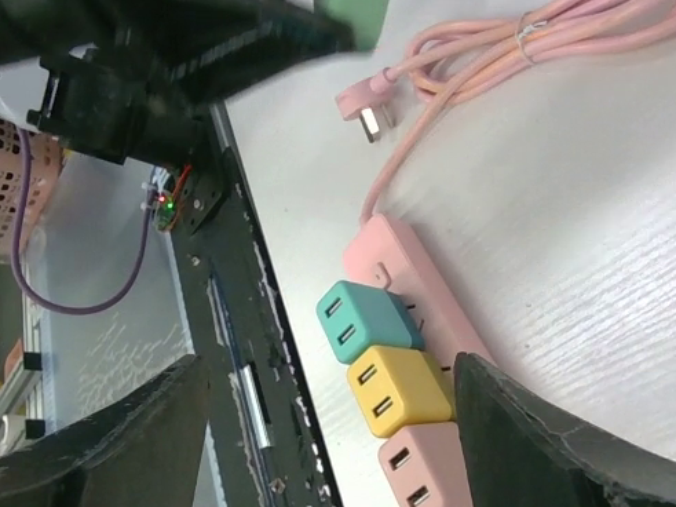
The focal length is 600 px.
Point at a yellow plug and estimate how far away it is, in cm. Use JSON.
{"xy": [397, 380], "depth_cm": 26.9}
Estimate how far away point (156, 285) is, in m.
0.623
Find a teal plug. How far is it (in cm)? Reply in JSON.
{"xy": [365, 318], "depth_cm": 29.0}
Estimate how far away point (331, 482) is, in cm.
39.2
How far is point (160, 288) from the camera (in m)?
0.614
